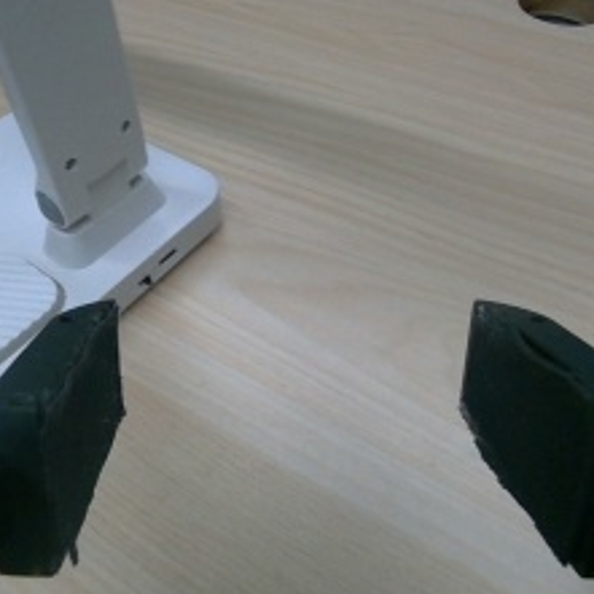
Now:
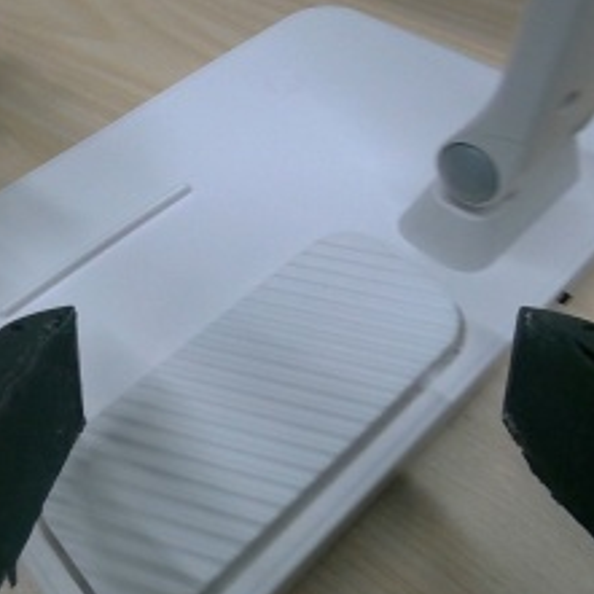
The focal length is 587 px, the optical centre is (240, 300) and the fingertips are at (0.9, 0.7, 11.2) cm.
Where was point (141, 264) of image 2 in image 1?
out of view
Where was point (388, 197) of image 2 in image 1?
[43, 229]
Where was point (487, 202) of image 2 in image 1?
[65, 226]
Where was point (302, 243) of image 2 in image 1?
out of view
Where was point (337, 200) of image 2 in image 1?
[8, 233]
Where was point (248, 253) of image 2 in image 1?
out of view
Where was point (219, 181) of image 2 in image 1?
out of view
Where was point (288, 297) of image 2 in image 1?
out of view
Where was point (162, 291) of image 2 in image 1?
out of view
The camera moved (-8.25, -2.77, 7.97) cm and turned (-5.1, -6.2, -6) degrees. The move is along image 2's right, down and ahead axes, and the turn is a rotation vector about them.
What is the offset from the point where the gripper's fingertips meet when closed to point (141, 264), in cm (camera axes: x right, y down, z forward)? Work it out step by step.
In image 1: out of view, so can't triangulate
Depth: about 13.9 cm
Right of the camera = (x - centre x) * depth / focal length = (141 - 240) * 13.9 / 587 = -2.3 cm
Down from the camera = (y - centre y) * depth / focal length = (264 - 300) * 13.9 / 587 = -0.9 cm
Offset = (right, down, depth) - fingertips = (-2.3, -0.9, 13.9) - (0.9, 0.7, 11.2) = (-3.2, -1.6, 2.7) cm
Would closing now pinch that exact spot? no
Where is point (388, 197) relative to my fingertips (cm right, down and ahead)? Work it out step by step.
In image 1: (43, 229)
Lens distortion: small
Without the rotation = (43, 229) rotated by (5.1, 6.2, 6) degrees = (120, 161)
Disparity in x = 120 - 388 = -268 px
Pixels from centre = 120 - 240 = -120 px
Depth = (focal length * move right - pixels from centre * move ahead) / disparity = (587 * (-8.25) - (-120) * 7.97) / (-268) = (-4842.75 - (-956.4)) / (-268) = -3886.35 / (-268) = 14.5 cm
Right of the camera = (x - centre x) * depth / focal length = (388 - 240) * 14.5 / 587 = 3.7 cm
Down from the camera = (y - centre y) * depth / focal length = (197 - 300) * 14.5 / 587 = -2.5 cm
Offset = (right, down, depth) - fingertips = (3.7, -2.5, 14.5) - (0.9, 0.7, 11.2) = (2.8, -3.2, 3.3) cm
Would closing now pinch that exact spot? no
